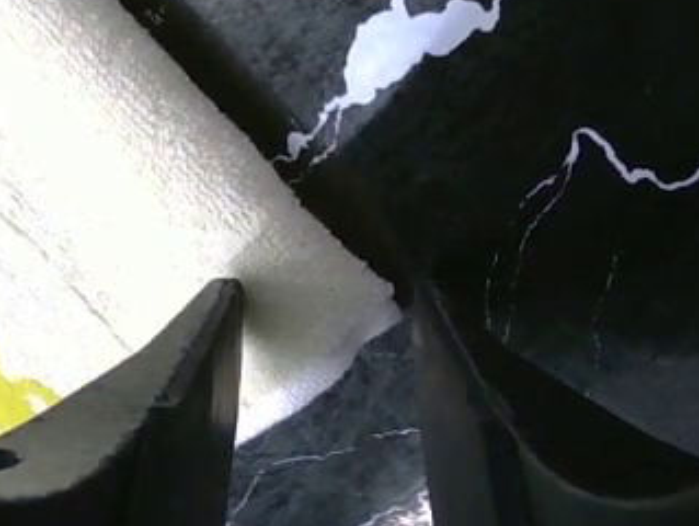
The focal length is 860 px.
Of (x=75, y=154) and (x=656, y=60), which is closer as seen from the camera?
(x=656, y=60)

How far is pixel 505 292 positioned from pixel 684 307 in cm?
2.8

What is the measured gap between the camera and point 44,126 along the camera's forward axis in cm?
16.2

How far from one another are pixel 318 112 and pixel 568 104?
0.042m

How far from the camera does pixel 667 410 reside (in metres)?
0.144

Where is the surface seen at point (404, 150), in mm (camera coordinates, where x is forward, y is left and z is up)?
(141, -9, 19)

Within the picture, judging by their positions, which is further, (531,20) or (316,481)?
(316,481)

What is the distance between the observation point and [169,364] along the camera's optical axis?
4.11 inches

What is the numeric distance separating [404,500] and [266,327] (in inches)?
1.91

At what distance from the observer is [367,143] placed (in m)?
0.144

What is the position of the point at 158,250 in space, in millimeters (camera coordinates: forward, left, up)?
(164, 36, 2)

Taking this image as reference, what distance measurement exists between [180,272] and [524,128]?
0.071m

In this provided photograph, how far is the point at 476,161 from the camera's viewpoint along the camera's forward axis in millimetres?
137

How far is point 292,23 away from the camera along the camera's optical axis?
0.138 m

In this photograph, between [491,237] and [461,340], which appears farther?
[491,237]

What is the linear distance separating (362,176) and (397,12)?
30 millimetres

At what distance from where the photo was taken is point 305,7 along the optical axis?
13.6 cm

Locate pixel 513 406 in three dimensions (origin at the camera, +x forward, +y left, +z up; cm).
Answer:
(9.2, -1.7, -1.5)

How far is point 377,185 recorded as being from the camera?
14.7cm

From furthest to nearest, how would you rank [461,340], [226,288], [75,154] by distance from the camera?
[75,154]
[226,288]
[461,340]

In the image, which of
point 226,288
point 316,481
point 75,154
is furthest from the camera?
point 316,481

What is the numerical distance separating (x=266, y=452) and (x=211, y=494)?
0.247 feet

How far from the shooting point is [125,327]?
17.9cm
